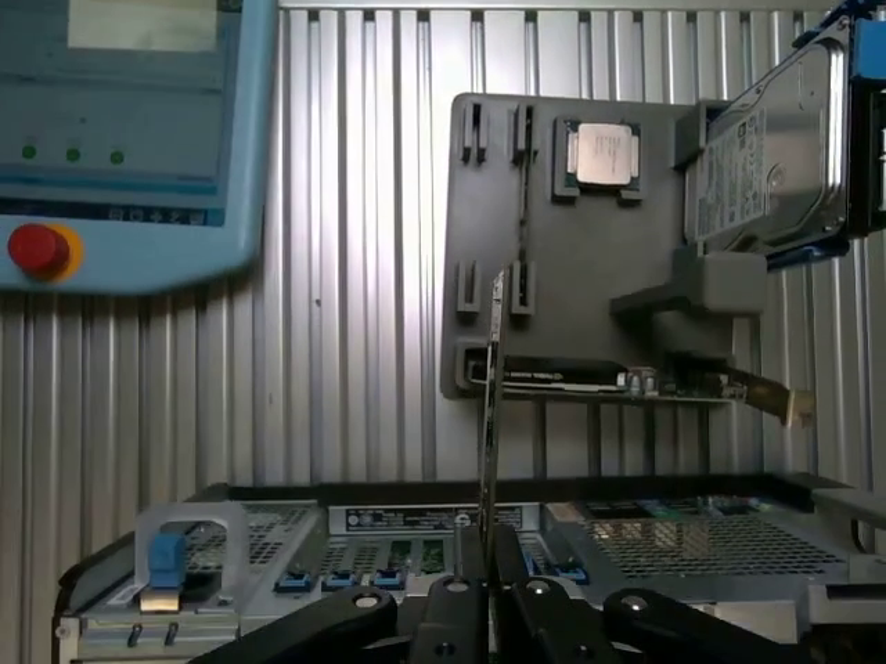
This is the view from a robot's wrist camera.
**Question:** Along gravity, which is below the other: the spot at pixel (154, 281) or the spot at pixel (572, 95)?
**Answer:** spot at pixel (572, 95)

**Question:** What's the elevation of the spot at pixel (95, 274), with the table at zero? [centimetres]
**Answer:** 3.9

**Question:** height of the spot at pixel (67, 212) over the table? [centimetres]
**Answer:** 3.4

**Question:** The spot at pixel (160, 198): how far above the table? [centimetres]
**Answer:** 3.3

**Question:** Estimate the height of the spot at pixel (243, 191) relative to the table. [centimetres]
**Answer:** 3.7

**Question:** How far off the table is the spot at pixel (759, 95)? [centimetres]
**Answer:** 10.2

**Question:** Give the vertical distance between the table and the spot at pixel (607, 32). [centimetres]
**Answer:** 0.0

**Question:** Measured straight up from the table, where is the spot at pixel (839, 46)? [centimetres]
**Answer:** 15.5

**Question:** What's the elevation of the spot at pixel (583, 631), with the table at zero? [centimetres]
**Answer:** 29.7

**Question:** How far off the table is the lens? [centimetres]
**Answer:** 38.8

